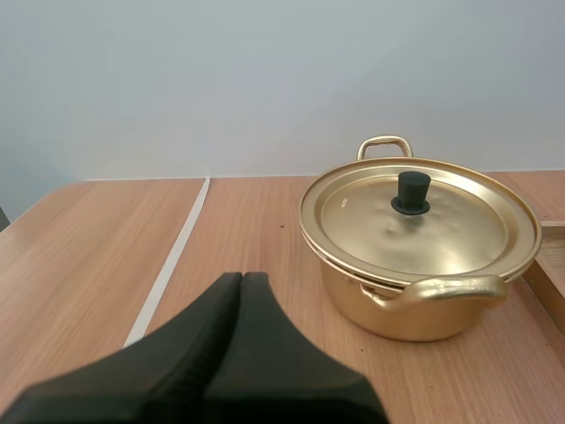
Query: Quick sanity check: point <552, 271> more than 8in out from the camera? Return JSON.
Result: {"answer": true}
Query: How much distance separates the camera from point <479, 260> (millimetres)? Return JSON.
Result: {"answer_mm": 236}
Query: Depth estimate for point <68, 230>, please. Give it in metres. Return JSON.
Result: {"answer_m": 0.424}
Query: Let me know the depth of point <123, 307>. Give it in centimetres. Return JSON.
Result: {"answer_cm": 31.7}
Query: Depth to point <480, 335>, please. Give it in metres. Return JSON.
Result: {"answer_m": 0.273}
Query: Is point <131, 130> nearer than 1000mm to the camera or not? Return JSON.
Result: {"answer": true}
